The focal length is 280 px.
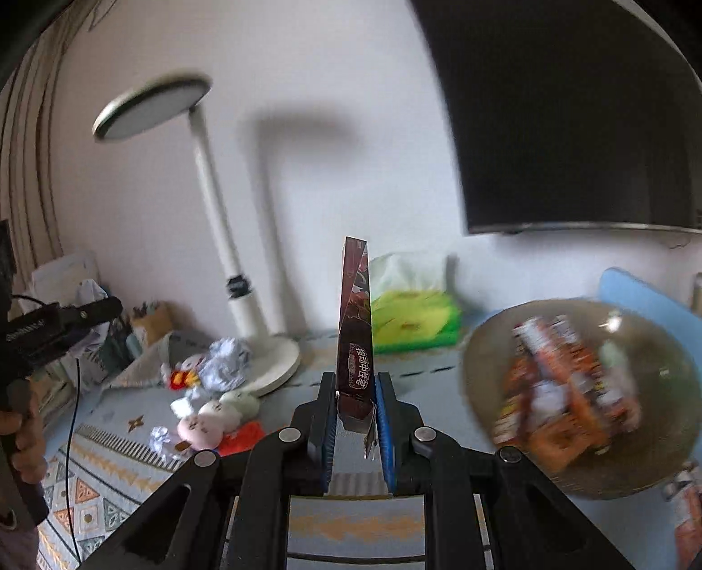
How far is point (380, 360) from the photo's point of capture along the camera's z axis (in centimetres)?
38.4

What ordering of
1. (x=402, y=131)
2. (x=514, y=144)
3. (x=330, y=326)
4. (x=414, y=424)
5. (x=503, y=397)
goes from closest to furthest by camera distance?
(x=414, y=424) → (x=503, y=397) → (x=514, y=144) → (x=402, y=131) → (x=330, y=326)

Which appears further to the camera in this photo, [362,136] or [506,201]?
[362,136]

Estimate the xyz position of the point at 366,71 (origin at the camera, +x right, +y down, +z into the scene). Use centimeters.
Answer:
(2.3, -32.1, 32.6)

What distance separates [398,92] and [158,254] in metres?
0.517

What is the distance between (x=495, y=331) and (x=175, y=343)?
0.540 m

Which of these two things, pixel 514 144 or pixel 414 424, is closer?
pixel 414 424

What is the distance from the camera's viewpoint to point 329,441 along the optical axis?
0.076 meters

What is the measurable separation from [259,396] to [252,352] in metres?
0.080

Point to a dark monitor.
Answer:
[575,126]

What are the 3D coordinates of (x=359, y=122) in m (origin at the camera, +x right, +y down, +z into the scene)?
(0.013, -0.238, 0.358)

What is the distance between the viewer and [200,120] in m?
0.301

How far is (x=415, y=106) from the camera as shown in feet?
1.110

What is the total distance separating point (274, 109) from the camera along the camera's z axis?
0.359m

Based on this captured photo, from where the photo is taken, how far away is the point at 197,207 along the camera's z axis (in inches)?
16.67

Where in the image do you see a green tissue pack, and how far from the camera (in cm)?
[412, 320], 36.1 cm

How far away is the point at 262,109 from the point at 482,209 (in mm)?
352

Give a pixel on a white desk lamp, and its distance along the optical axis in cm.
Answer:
(240, 283), 38.8 cm

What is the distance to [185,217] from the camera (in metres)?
0.431

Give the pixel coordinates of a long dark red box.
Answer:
[356, 332]

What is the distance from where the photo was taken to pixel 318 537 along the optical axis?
15.7 cm
